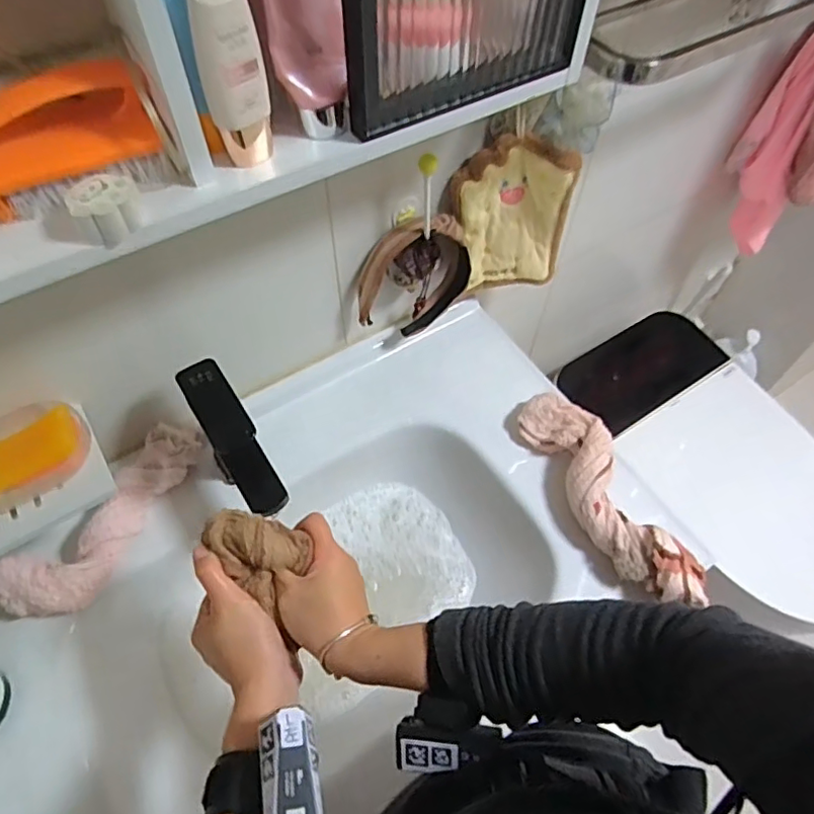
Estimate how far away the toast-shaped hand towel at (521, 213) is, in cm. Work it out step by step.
Edge pixels: (512, 134), (512, 284)
Actual size ~ 18.4 cm
Apparent size = 284 - 134 = 150 px
Focal length ~ 580 px
Depth = focal length * actual size / apparent size = 580 * 18.4 / 150 = 71.1 cm
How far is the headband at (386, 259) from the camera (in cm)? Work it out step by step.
Edge pixels: (358, 319), (462, 227)
Actual size ~ 16.9 cm
Apparent size = sqrt((462 - 358)**2 + (319 - 227)**2) = 139 px
Depth = focal length * actual size / apparent size = 580 * 16.9 / 139 = 70.5 cm
